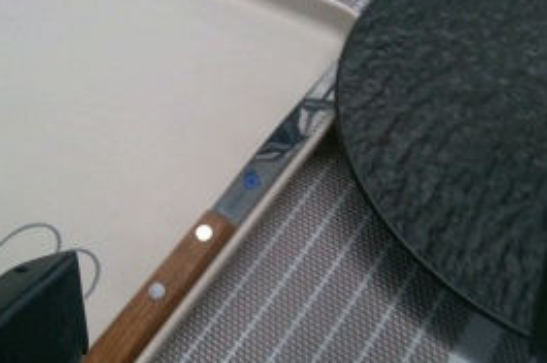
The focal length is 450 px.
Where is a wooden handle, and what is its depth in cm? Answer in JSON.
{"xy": [114, 353], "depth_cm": 14.7}
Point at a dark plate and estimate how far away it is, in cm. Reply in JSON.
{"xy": [521, 95], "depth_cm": 18.6}
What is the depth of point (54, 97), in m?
0.218
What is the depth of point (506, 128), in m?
0.179
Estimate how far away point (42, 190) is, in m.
0.195
